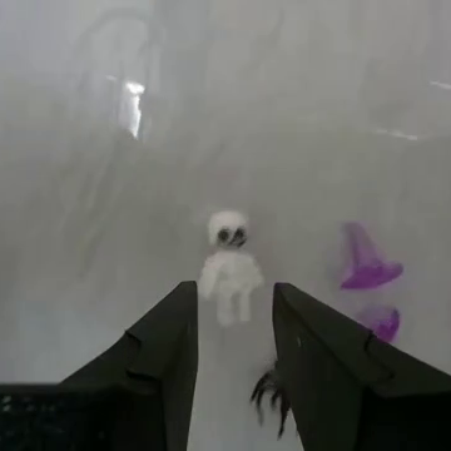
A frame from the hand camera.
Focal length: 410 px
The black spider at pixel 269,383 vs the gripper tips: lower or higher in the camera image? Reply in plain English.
The black spider at pixel 269,383 is lower in the camera image.
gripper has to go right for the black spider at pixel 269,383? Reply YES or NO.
YES
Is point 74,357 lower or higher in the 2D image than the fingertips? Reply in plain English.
Point 74,357 is lower in the 2D image.
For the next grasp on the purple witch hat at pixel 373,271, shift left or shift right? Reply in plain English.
Horizontally, the purple witch hat at pixel 373,271 is offset from the gripper to the right.
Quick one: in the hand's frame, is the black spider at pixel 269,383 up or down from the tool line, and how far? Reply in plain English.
The TCP, moving up or down in the gripper's own frame to center on the black spider at pixel 269,383, needs to go 4.5cm down.
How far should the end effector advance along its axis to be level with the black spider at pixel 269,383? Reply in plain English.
The axial distance from the jaws to the black spider at pixel 269,383 is 1.9cm.
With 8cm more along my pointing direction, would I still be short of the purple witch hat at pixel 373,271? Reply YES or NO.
NO
